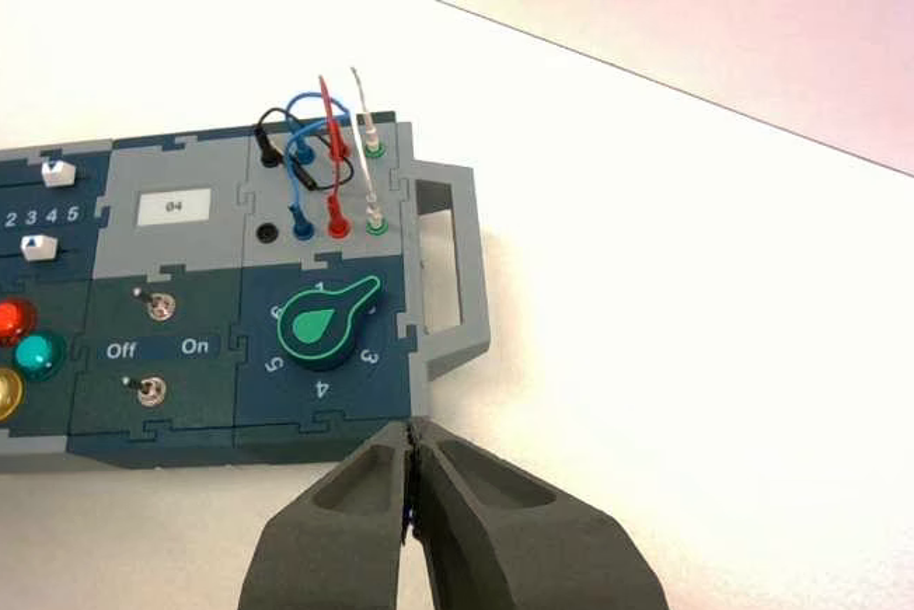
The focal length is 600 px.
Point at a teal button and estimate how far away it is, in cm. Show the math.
Pixel: (41, 349)
Opposite edges: (14, 356), (60, 356)
Apparent size = 60 - 14 = 46 px
Actual size ≈ 2.6 cm
Distance from the camera = focal length · actual size / apparent size = 600 · 2.6 / 46 = 33.9 cm
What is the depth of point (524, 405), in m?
0.407
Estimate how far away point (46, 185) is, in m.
0.399
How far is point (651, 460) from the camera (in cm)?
38.6
